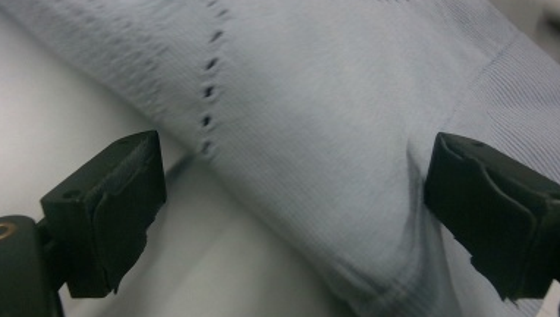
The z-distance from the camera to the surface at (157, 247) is 9 cm.
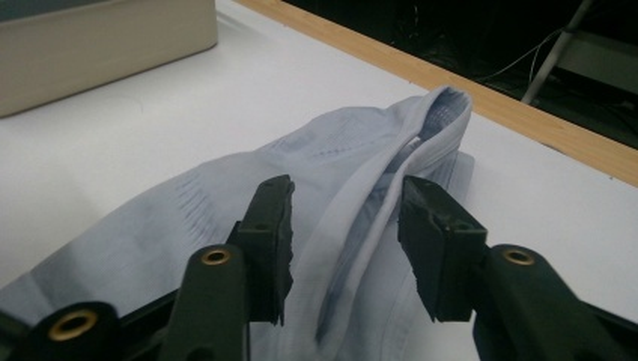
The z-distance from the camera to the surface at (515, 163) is 28 cm.
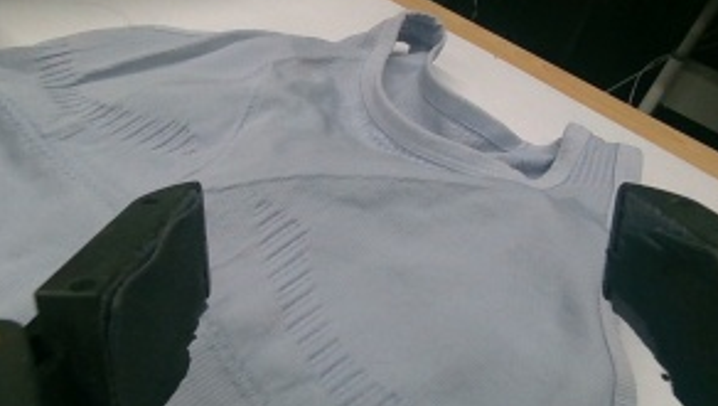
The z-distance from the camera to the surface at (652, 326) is 8 cm.
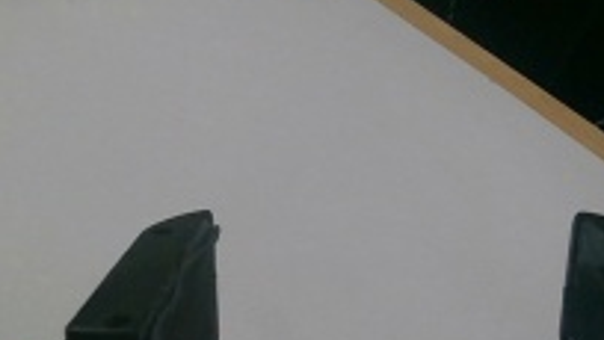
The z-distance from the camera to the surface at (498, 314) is 26 cm.
